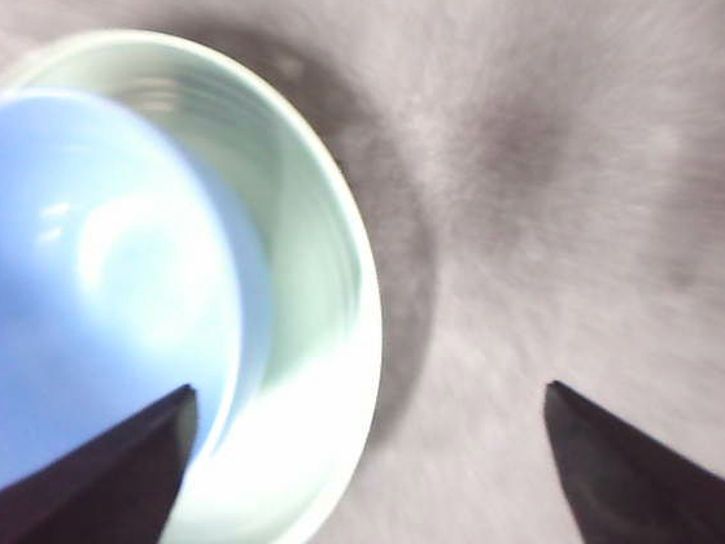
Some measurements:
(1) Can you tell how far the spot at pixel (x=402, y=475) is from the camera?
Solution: 20.0 cm.
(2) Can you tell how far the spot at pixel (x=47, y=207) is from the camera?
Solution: 20.4 cm.
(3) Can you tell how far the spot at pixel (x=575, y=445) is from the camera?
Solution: 10.6 cm.
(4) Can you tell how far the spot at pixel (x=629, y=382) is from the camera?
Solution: 17.1 cm.
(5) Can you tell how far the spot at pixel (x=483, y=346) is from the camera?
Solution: 18.5 cm.
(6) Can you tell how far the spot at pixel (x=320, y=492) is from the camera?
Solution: 19.3 cm.
